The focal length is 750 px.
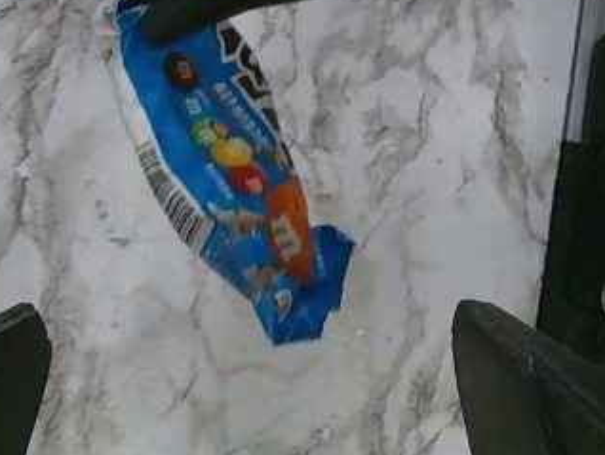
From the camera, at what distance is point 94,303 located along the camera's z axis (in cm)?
39.4

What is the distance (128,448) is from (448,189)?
0.241 m

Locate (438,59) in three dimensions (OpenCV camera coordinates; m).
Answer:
(0.089, -0.110, 0.491)

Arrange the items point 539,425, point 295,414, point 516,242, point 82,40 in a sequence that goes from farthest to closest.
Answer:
point 516,242 > point 82,40 > point 295,414 > point 539,425

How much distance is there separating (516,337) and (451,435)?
12.60 inches

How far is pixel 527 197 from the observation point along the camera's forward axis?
477 mm

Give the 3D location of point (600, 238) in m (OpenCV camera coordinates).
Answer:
(0.187, 0.007, 0.471)

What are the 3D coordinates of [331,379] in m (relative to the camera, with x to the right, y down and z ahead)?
(0.016, 0.084, 0.413)

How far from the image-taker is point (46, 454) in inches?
14.45

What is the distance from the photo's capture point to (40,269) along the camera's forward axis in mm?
392

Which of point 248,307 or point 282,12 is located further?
point 282,12

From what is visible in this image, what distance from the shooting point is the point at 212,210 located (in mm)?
185

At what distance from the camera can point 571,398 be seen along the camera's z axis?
9.3cm

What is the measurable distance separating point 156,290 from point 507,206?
22.3 centimetres

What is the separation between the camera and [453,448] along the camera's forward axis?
418 millimetres

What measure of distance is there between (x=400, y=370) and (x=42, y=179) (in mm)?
225

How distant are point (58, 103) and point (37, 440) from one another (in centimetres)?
18.4

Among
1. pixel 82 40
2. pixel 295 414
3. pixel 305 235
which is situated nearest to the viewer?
pixel 305 235

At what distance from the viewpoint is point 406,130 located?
469 mm

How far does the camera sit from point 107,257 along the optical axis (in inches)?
15.84

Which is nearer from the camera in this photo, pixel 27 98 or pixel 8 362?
pixel 8 362

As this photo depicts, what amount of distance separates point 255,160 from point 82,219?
0.773 feet
